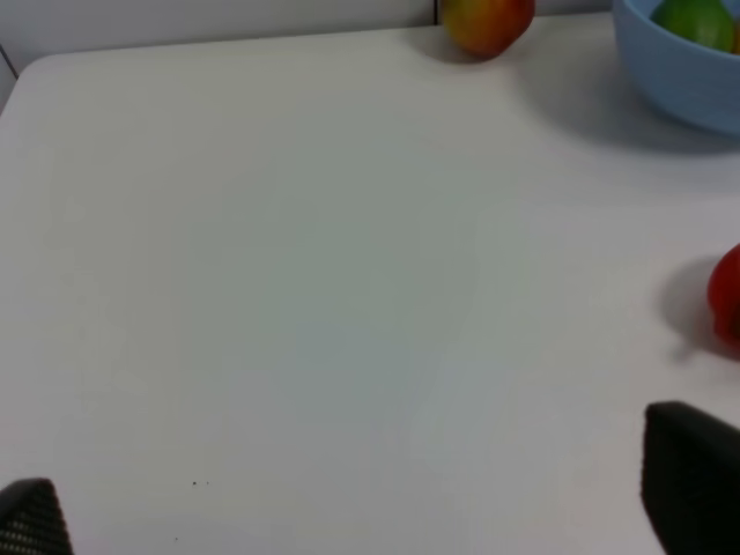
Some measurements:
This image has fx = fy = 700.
> Point to the green fruit.
column 697, row 20
> depth from camera for pixel column 140, row 108
Answer in a sentence.
From where the picture was taken, pixel column 140, row 108 is about 57.2 centimetres away.
> Give the pixel coordinates of the bowl.
column 683, row 64
